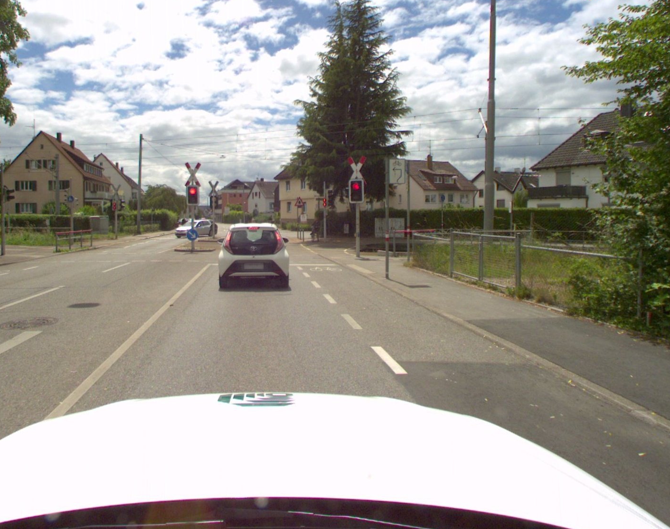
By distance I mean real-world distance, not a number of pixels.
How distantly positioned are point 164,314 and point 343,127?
29454 mm

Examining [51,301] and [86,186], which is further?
[86,186]

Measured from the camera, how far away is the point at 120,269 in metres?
13.8

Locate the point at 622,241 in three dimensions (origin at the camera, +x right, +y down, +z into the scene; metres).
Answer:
(3.62, -0.34, 6.83)

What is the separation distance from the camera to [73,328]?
6.05m

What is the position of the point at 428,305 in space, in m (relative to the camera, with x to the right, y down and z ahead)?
(1.51, 0.68, 8.65)

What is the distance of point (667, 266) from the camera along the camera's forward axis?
21.4ft

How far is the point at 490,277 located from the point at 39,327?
9.90 m

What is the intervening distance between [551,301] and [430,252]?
6165 mm

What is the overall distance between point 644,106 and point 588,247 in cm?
230

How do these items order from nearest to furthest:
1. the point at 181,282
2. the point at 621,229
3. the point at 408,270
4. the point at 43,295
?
the point at 621,229
the point at 43,295
the point at 181,282
the point at 408,270

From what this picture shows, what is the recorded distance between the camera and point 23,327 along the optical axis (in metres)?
6.16

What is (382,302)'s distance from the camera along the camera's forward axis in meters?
8.81

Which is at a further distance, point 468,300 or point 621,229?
point 468,300

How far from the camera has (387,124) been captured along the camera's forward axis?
32939mm

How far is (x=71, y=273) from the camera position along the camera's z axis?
12669 mm

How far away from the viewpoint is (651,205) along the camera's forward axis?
680 cm

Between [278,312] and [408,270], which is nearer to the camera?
[278,312]

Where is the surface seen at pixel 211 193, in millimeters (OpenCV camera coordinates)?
(-9744, -5367, 34083)

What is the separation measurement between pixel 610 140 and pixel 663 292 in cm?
210

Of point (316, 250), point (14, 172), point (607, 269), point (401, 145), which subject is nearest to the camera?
point (607, 269)

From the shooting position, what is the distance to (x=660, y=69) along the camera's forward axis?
6.42 metres

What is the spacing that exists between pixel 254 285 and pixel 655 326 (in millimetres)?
7104
